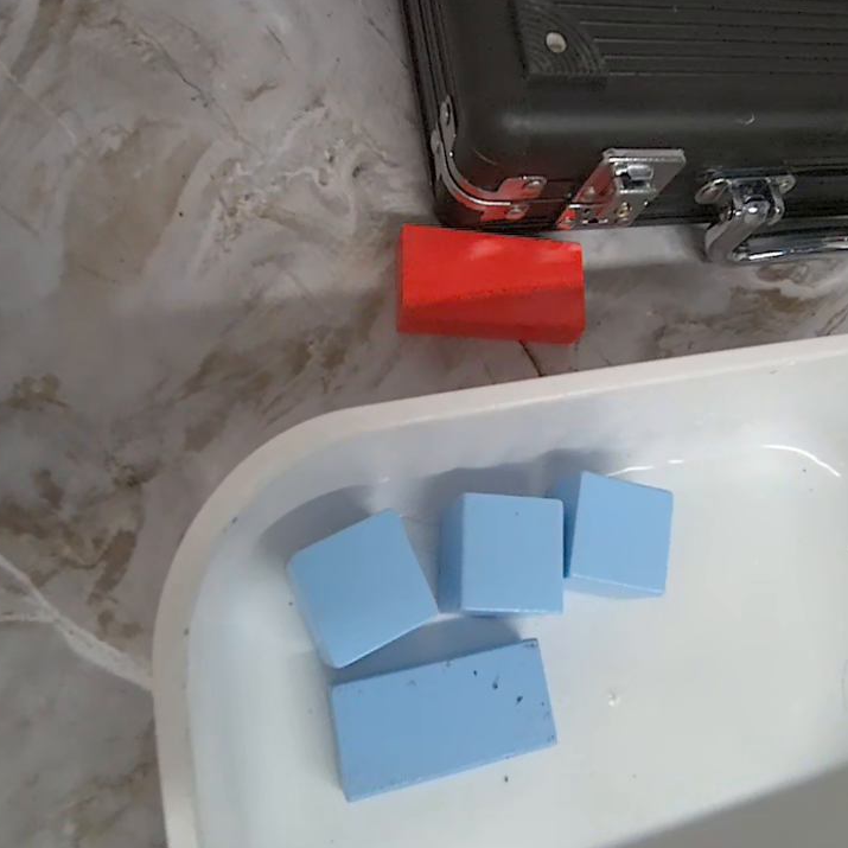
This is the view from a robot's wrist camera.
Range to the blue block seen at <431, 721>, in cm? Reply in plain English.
From the viewpoint of this photo, the blue block seen at <431, 721> is 21.7 centimeters away.
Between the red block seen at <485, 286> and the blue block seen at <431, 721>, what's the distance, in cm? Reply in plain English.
The distance from the red block seen at <485, 286> to the blue block seen at <431, 721> is 12.2 centimeters.
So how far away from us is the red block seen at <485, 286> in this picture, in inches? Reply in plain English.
Looking through the camera, the red block seen at <485, 286> is about 9.8 inches away.
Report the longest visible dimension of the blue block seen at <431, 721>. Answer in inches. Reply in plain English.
Along its longest axis, the blue block seen at <431, 721> measures 2.3 inches.
